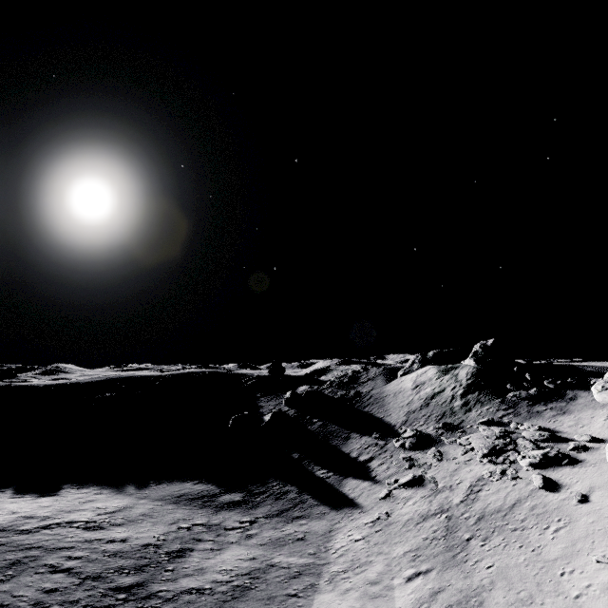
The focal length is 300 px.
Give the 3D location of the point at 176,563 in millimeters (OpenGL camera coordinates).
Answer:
(-6722, -13668, -15992)

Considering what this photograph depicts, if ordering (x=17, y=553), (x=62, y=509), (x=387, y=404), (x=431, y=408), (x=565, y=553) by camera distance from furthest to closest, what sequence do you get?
(x=387, y=404)
(x=431, y=408)
(x=62, y=509)
(x=17, y=553)
(x=565, y=553)

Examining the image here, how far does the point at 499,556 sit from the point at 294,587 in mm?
9651

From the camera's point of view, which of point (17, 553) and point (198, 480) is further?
point (198, 480)

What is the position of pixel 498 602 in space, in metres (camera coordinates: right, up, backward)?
(7.49, -11.52, -11.72)

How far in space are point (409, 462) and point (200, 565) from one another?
15985mm

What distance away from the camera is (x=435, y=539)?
53.4ft

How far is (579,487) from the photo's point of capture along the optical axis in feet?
52.1

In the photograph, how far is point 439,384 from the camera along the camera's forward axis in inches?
1351

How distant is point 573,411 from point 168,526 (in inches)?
1199

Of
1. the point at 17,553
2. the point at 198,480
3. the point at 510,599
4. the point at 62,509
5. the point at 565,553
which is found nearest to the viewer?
the point at 510,599

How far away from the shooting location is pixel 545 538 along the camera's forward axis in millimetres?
14023

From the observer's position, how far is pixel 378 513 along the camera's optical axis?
1970 cm

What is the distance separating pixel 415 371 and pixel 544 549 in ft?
89.6

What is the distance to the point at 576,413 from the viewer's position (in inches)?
913

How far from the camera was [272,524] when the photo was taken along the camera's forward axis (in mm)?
20078

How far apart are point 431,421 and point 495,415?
5367 millimetres

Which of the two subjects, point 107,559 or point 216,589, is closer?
point 216,589

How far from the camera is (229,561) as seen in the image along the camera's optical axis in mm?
16375

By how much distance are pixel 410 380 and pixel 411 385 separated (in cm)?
132

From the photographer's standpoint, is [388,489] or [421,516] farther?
[388,489]

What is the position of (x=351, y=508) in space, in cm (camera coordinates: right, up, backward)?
(325, -1414, -2100)

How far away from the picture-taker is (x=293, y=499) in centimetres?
2294
